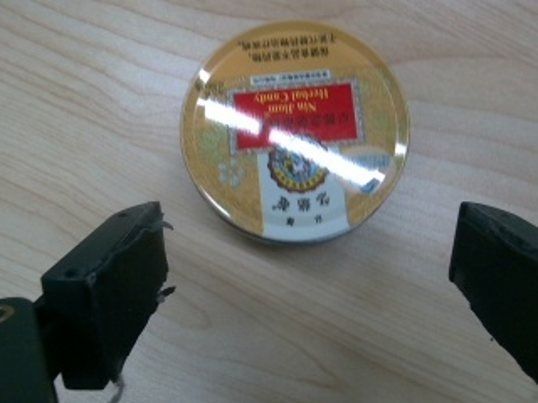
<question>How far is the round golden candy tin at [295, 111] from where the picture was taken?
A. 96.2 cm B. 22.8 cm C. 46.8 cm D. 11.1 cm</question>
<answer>D</answer>
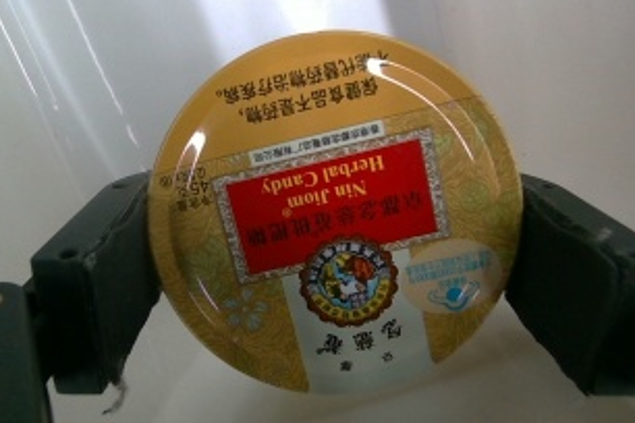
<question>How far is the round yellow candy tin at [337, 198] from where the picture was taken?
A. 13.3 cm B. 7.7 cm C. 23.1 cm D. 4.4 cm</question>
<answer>B</answer>
